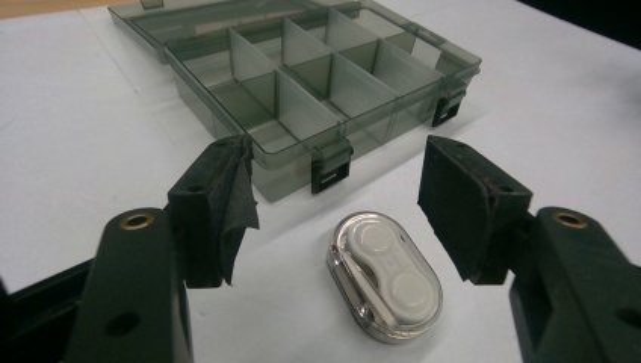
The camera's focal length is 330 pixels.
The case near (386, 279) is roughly 6.1 centimetres across.
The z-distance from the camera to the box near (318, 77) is 23.8 centimetres.
